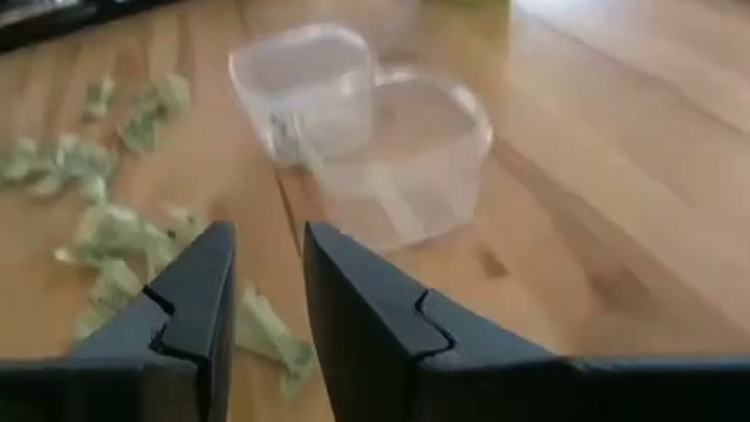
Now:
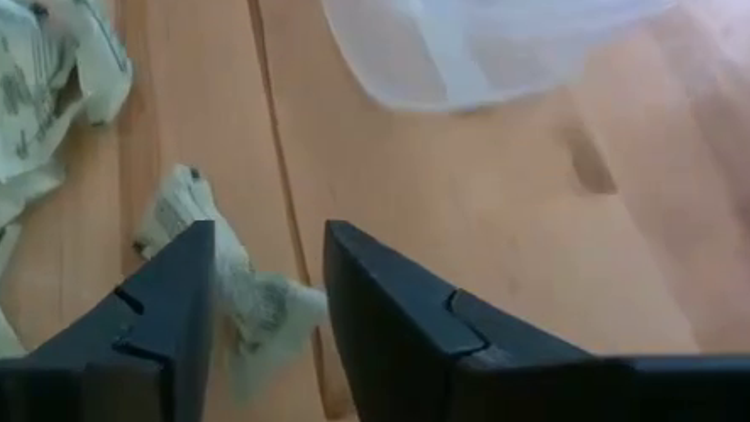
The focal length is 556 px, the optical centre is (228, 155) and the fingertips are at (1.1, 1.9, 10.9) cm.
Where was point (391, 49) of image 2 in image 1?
[365, 218]
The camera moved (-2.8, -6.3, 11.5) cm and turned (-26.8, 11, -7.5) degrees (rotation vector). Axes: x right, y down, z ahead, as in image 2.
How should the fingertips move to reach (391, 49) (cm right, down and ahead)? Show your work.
Same point in image 1: (365, 218)
Lens distortion: small
Without the rotation = (365, 218) rotated by (26.8, -11, 7.5) degrees = (266, -38)
Parallax in x = 266 − 391 = -125 px
Pixels from centre = 266 − 228 = 38 px
Depth = (focal length × move right − pixels from centre × move ahead) ÷ parallax = (556 × (-2.8) − 38 × 11.5) ÷ (-125) = (-1556.8 − 437) ÷ (-125) = -1993.8 ÷ (-125) = 16.0 cm
Right of the camera = (x − centre x) × depth ÷ focal length = (391 − 228) × 16.0 ÷ 556 = 4.7 cm
Down from the camera = (y − centre y) × depth ÷ focal length = (49 − 155) × 16.0 ÷ 556 = -3.1 cm
From the fingertips = (right, down, depth) − fingertips = (4.7, -3.1, 16.0) − (1.1, 1.9, 10.9) = (3.6, -5.0, 5.1) cm
If I closed now, would that point be between the fingertips? no
